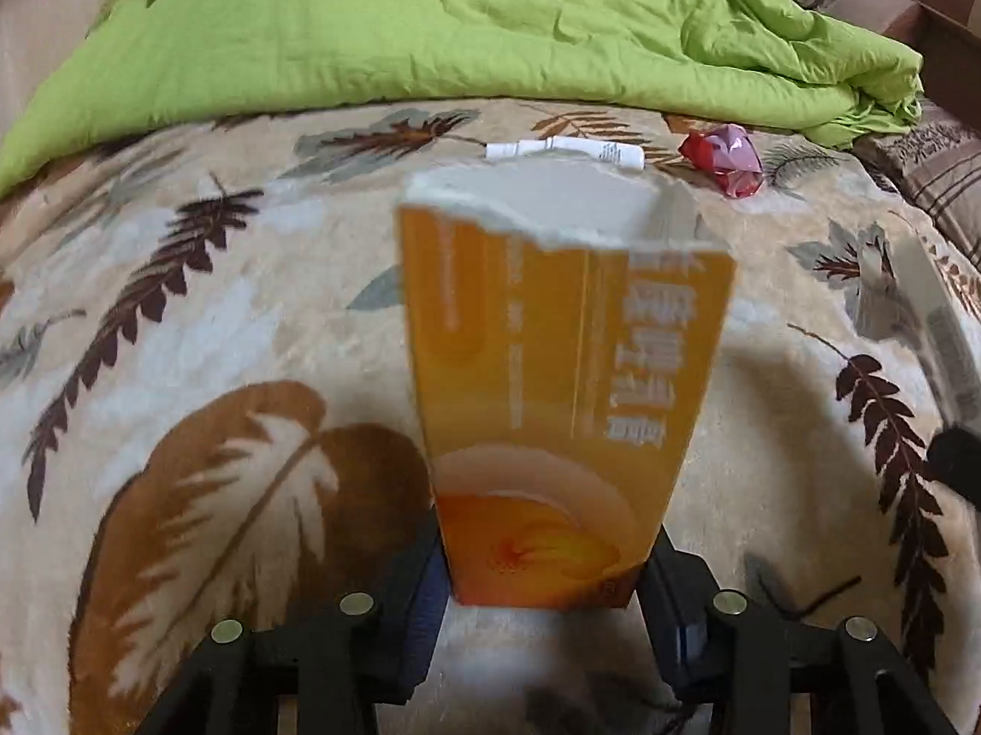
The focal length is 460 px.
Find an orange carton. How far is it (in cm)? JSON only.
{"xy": [568, 288], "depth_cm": 5.9}
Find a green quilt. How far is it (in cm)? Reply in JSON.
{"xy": [639, 45], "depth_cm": 40.2}
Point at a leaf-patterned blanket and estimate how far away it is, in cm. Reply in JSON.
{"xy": [186, 431], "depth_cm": 13.1}
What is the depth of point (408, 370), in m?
0.164
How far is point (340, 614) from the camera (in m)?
0.074
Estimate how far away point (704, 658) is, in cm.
6.9
